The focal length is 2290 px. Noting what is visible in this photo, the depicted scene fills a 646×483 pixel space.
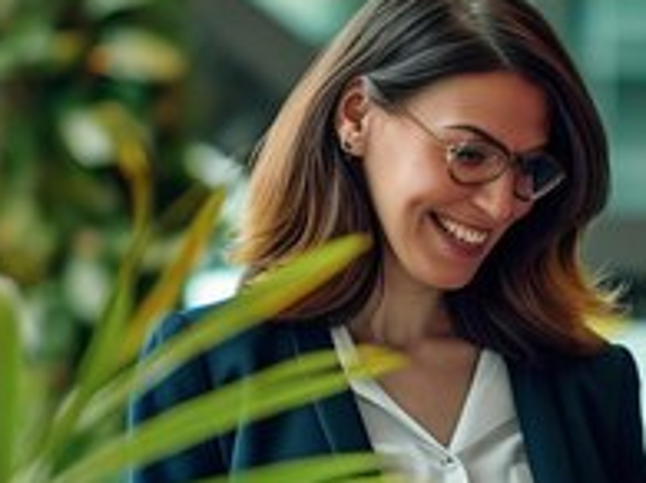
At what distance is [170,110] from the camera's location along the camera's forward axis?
14.8 feet

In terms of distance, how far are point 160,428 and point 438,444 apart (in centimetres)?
135

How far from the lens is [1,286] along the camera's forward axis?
99 centimetres

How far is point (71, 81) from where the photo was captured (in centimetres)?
446

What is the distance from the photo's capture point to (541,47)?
2197mm

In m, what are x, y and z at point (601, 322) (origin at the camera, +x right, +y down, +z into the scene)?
(0.29, 0.08, 2.34)

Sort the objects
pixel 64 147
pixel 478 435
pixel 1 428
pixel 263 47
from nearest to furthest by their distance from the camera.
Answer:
pixel 1 428, pixel 478 435, pixel 64 147, pixel 263 47

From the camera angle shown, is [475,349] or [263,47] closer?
[475,349]

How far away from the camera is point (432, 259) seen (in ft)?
7.13

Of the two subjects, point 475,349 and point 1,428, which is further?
point 475,349

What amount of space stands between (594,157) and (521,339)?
193mm

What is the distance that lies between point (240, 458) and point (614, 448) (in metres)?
0.38

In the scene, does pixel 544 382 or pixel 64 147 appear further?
pixel 64 147

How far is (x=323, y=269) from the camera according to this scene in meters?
0.95

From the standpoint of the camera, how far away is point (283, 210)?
2.29 meters

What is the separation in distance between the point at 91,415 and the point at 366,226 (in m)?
1.34

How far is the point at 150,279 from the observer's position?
4310 millimetres

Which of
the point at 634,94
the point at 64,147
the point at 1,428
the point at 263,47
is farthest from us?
the point at 634,94

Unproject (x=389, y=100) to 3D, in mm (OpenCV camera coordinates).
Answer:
(64, -135, 2201)

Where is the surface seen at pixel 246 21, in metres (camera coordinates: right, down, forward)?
(-0.24, -0.71, 7.43)

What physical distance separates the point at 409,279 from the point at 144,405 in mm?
299

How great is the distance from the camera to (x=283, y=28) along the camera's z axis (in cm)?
757

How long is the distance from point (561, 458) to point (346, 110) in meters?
0.41
